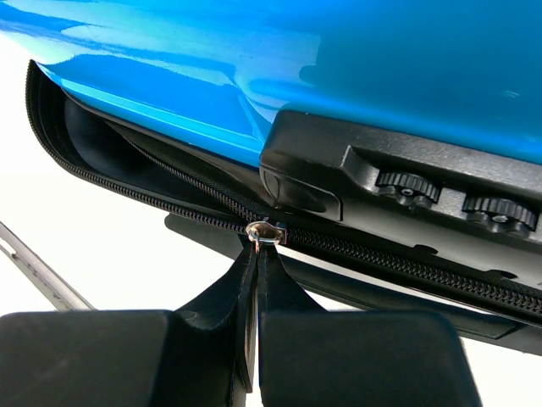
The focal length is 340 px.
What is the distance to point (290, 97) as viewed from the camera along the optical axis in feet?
0.31

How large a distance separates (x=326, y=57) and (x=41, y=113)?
16.5cm

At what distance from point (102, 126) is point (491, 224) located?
0.18 m

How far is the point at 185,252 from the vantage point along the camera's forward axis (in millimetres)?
276

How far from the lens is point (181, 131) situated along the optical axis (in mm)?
130

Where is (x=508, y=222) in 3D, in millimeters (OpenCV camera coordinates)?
(59, 4, 82)

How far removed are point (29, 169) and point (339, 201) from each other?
363 mm

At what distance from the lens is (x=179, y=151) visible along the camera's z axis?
0.483 ft

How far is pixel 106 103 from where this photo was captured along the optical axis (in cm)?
14.2

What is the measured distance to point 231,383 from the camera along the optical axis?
6.2cm

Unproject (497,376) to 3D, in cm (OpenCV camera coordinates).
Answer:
(13.9, 10.6, 20.5)

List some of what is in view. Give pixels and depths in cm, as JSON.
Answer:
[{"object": "lock dials", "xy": [406, 186], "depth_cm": 8.6}]

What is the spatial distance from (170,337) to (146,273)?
0.889 feet

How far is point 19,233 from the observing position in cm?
32.8

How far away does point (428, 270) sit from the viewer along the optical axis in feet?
0.39

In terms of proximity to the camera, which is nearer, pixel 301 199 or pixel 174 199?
pixel 301 199

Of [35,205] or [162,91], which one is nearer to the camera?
[162,91]

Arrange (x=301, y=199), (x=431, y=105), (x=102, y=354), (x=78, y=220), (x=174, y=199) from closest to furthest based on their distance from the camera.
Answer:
1. (x=102, y=354)
2. (x=431, y=105)
3. (x=301, y=199)
4. (x=174, y=199)
5. (x=78, y=220)
